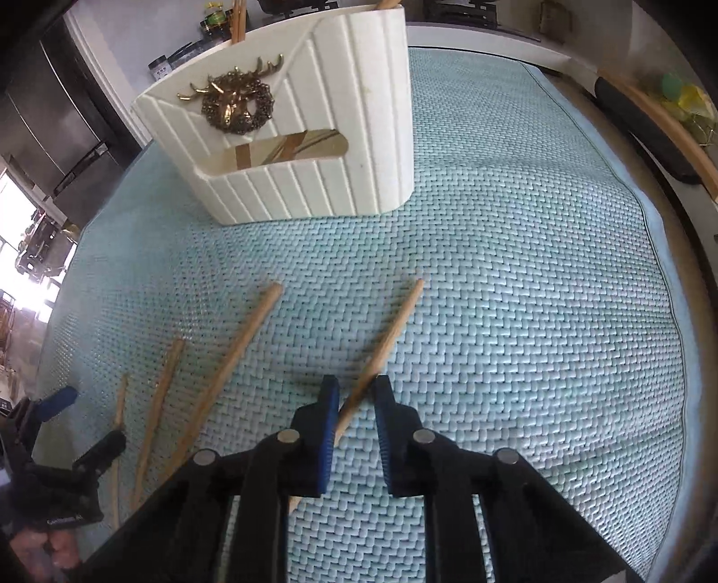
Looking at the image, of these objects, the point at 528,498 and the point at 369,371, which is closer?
the point at 528,498

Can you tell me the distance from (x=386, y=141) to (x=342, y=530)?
0.193 meters

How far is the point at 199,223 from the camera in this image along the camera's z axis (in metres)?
0.204

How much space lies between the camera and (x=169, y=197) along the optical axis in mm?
236

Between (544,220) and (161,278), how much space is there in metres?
0.295

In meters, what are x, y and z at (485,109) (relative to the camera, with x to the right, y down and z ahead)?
(0.145, -0.222, 0.219)

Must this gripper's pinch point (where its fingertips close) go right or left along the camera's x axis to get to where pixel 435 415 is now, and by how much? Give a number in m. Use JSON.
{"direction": "right", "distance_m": 0.036}

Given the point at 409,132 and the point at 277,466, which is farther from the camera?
the point at 409,132

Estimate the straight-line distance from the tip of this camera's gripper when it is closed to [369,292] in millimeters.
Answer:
50

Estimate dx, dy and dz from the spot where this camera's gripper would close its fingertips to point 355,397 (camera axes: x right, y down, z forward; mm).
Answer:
(-1, 4, -5)

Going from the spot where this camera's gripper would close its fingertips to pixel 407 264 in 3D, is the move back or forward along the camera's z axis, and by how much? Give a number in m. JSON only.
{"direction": "forward", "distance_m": 0.022}

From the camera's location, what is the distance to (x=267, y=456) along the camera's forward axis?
0.069 m

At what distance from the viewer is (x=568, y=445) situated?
97 millimetres

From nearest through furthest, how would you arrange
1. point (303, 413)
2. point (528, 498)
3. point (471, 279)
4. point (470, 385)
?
point (528, 498), point (303, 413), point (470, 385), point (471, 279)

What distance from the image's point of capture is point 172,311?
6.67 inches

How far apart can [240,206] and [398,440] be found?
171mm

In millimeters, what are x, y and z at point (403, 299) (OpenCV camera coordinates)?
(25, -6, 143)

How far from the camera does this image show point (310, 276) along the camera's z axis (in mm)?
159

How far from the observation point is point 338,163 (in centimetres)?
13.1

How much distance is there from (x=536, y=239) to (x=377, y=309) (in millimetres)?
115

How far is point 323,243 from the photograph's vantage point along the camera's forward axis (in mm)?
170

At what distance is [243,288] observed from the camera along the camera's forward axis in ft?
0.533

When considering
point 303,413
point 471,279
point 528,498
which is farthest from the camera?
point 471,279

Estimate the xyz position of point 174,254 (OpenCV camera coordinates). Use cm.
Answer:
(-15.3, -4.8, 19.5)

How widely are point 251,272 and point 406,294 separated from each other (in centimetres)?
9.8

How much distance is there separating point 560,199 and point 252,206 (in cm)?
22.8

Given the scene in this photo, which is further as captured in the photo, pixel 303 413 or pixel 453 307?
pixel 453 307
